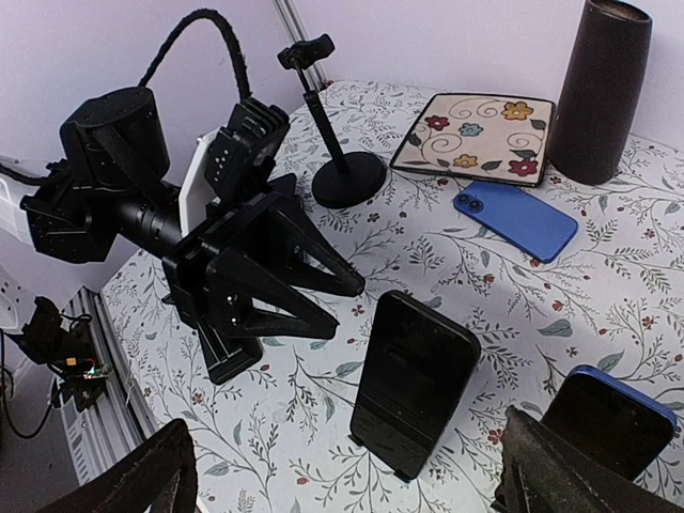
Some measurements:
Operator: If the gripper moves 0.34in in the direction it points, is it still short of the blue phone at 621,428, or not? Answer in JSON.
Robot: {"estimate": true}
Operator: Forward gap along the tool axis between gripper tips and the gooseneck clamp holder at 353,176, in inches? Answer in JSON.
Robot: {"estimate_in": 17.6}
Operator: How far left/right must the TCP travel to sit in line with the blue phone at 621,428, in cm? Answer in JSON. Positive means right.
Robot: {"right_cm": 14.2}
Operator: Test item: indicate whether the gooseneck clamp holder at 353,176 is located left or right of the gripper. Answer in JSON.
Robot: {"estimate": "right"}
